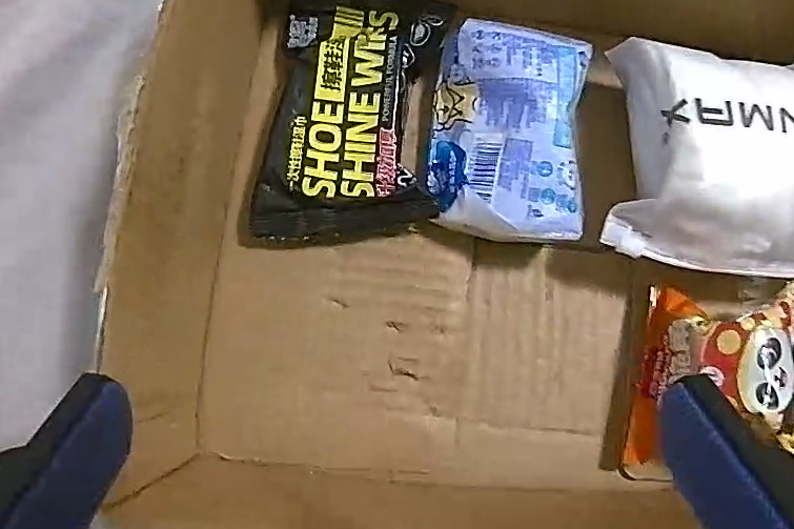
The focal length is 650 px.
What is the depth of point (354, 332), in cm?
28.9
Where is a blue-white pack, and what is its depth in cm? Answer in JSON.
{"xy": [507, 127], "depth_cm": 27.7}
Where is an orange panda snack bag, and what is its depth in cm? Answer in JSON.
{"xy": [734, 369], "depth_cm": 23.2}
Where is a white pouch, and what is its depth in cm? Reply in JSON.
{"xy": [723, 159], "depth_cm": 25.0}
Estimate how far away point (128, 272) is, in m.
0.202
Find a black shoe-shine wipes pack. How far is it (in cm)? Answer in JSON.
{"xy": [341, 116], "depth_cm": 29.1}
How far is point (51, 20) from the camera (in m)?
0.312
